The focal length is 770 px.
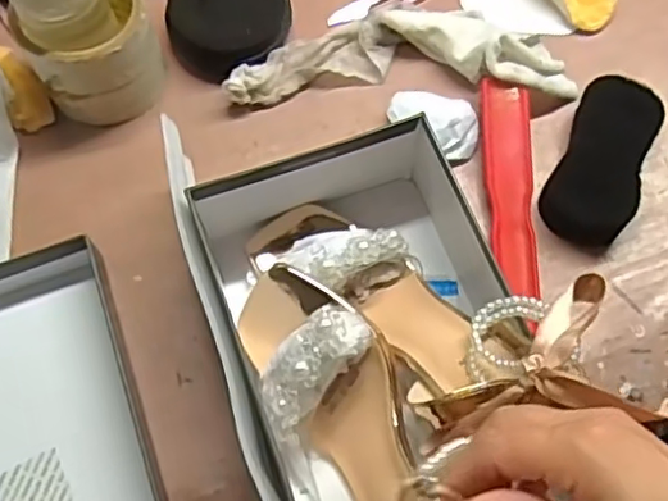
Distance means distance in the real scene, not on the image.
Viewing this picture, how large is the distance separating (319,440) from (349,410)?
0.096 feet

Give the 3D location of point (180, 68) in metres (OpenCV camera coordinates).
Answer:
(-0.118, -0.140, 0.592)

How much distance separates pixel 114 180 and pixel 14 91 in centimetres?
9.8

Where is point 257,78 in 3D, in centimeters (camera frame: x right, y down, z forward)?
(-5.7, -12.7, 56.6)

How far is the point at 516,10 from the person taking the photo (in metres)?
0.613

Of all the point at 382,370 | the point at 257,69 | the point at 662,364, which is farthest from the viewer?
the point at 257,69

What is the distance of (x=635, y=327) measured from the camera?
0.517m

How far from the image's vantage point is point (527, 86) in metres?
0.553

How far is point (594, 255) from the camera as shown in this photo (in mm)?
538

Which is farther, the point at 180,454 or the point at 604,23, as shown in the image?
the point at 604,23

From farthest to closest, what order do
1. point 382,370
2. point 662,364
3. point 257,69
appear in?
point 257,69 > point 662,364 > point 382,370

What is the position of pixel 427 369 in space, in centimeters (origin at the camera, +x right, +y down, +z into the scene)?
(5.4, 6.8, 44.4)

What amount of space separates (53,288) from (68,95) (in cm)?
13.7

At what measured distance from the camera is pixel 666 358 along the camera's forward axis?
510mm

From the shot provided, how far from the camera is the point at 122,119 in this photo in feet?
1.897

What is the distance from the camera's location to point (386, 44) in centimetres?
59.4

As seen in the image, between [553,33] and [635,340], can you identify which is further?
[553,33]

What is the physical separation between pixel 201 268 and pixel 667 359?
311 millimetres

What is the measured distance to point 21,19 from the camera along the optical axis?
0.502m

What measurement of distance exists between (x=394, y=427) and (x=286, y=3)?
33.5 centimetres

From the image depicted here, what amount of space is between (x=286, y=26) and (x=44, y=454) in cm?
34.3

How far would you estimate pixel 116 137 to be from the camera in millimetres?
577
